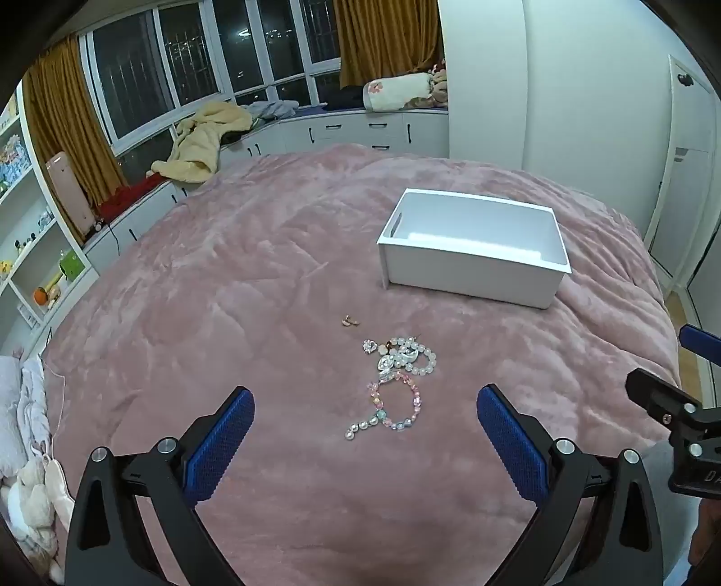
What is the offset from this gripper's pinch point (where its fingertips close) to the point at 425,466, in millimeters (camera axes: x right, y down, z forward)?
(73, 147, 149)

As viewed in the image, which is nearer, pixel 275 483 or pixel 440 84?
pixel 275 483

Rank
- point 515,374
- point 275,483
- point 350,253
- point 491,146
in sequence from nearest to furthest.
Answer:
point 275,483
point 515,374
point 350,253
point 491,146

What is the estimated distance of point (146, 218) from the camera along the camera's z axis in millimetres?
1200

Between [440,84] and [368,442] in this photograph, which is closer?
[368,442]

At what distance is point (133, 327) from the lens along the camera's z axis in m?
0.446

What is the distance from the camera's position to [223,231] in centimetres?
60.7

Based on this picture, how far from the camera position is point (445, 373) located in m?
0.351

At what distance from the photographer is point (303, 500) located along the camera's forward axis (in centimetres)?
27.2

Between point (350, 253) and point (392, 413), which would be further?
point (350, 253)

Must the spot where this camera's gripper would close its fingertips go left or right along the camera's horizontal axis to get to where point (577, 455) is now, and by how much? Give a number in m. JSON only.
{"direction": "right", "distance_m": 0.064}

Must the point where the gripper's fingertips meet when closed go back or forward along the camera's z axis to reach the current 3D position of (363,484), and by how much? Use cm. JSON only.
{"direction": "forward", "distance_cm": 14.9}

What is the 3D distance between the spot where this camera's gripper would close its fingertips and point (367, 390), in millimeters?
239

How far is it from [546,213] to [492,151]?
96.2 cm

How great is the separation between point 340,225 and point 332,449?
0.455 meters

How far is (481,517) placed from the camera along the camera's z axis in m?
0.221

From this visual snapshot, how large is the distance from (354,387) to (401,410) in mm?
71

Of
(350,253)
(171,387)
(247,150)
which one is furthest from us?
(247,150)

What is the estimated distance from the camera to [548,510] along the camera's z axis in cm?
4.2

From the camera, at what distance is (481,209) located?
0.460 meters

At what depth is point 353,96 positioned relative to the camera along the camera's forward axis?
154.0 cm

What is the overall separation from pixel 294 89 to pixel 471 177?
252.2 centimetres

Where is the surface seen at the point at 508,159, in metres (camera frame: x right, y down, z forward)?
(0.718, -0.743, 1.075)

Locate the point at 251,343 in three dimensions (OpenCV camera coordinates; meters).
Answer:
(-0.179, 0.053, 0.418)

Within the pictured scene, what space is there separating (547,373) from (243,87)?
10.278 ft

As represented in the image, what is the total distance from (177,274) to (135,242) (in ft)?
2.057

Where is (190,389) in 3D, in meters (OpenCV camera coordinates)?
(-0.276, 0.127, 0.369)
